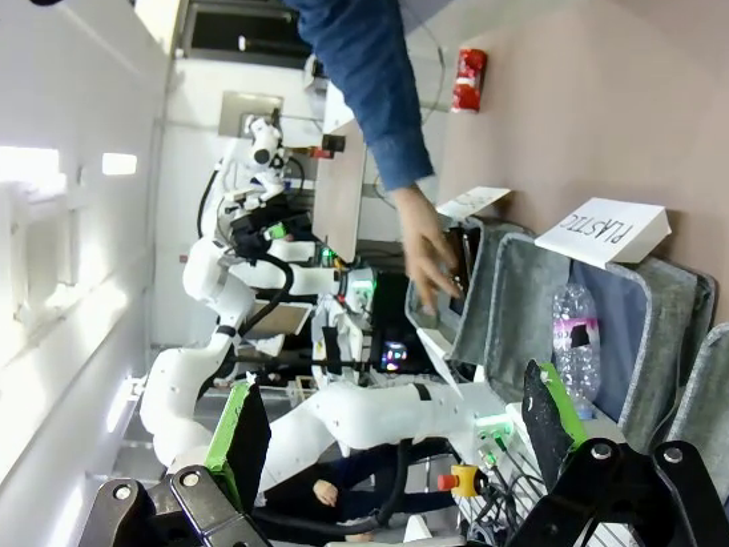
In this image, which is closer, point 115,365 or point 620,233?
point 620,233

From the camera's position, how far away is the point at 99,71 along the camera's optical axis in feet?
10.156

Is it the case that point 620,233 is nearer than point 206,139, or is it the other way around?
point 620,233

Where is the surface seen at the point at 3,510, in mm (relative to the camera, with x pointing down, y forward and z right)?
(1192, 1730, -1836)

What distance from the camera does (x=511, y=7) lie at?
2.104 m

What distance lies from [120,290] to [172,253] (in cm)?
157.0

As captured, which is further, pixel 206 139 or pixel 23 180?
pixel 206 139

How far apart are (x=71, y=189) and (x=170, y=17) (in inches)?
103.08

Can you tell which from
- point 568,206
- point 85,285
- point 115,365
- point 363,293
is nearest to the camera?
point 568,206

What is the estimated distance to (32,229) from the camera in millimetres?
2352

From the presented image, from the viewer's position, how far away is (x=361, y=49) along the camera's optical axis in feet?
1.889

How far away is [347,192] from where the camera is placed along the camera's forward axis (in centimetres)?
209.9

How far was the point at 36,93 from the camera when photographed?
2211 millimetres

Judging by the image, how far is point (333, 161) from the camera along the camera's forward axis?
2.442 m

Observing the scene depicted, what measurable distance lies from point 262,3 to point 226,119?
145.2 centimetres

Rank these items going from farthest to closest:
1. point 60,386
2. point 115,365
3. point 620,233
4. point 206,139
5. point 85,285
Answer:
point 206,139 > point 115,365 > point 85,285 > point 60,386 > point 620,233

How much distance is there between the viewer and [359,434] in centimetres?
85.2

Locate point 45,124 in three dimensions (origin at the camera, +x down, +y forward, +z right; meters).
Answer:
(-0.899, 2.397, -1.946)

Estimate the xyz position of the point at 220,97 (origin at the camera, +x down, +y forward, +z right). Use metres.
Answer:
(-2.032, 5.198, -1.686)

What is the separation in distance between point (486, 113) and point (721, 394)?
64.8 cm

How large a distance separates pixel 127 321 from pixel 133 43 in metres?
2.619

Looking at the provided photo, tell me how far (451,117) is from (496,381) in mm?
587

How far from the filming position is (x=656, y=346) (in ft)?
1.152
